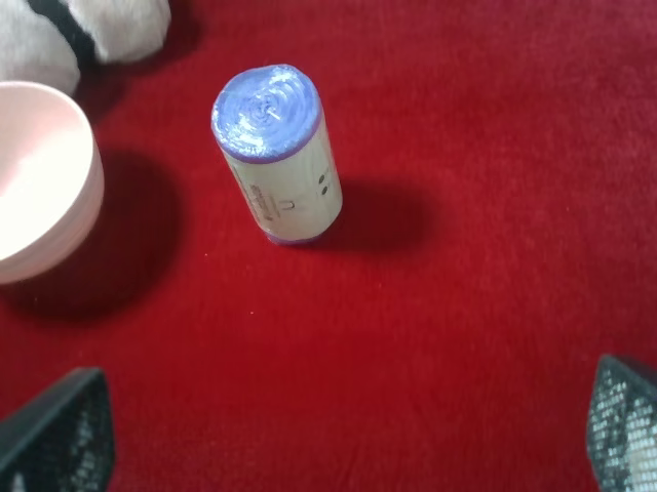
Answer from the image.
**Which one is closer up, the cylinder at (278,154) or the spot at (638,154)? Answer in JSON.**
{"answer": "cylinder at (278,154)"}

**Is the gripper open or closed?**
The gripper is open.

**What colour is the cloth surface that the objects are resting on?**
Dark red

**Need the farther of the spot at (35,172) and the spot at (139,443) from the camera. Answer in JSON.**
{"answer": "spot at (35,172)"}

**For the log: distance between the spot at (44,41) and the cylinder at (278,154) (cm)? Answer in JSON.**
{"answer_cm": 25.2}

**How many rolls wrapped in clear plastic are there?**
One

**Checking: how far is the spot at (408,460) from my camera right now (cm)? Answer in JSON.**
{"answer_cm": 37.0}

